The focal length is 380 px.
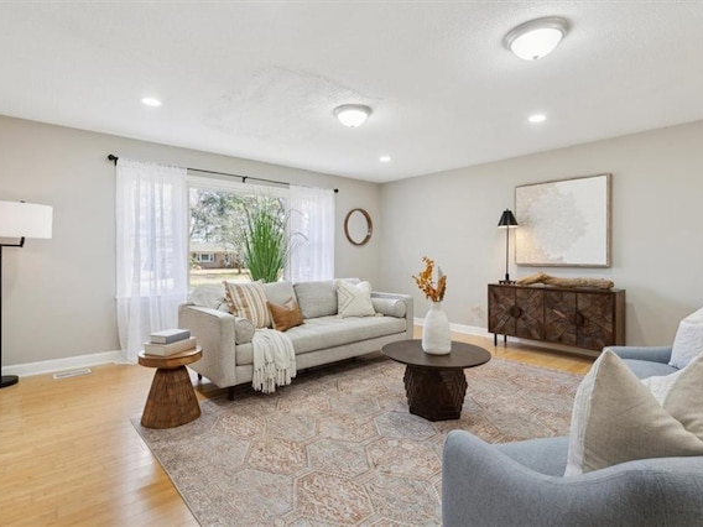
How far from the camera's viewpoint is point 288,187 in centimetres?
534

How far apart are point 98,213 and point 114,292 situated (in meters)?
0.83

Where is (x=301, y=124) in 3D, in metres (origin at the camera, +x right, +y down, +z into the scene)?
(-0.49, -1.34, 3.63)

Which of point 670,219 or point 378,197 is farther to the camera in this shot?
point 378,197

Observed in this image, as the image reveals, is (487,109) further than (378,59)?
Yes

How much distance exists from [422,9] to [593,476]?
2083 millimetres

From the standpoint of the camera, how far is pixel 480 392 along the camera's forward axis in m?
3.09

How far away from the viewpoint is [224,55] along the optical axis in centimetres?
236

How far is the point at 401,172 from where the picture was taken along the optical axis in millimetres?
5795

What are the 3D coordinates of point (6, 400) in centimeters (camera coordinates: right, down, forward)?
(-263, 104, 281)

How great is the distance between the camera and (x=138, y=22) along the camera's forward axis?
2.02 metres

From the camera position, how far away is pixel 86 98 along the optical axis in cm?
297

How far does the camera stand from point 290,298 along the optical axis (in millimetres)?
3875

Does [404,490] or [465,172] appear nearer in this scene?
[404,490]

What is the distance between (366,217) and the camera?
6.43 metres

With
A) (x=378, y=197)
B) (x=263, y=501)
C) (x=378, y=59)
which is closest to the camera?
(x=263, y=501)

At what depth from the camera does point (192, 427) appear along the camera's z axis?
241 centimetres

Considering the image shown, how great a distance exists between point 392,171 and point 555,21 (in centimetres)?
370

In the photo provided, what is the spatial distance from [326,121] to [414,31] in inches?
61.7

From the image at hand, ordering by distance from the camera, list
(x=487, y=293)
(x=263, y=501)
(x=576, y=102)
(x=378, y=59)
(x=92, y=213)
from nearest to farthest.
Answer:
1. (x=263, y=501)
2. (x=378, y=59)
3. (x=576, y=102)
4. (x=92, y=213)
5. (x=487, y=293)

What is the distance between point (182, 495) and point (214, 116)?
116 inches

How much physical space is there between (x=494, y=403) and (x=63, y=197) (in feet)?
14.1

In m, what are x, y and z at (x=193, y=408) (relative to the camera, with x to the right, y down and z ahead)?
(-1.07, 0.98, 2.52)
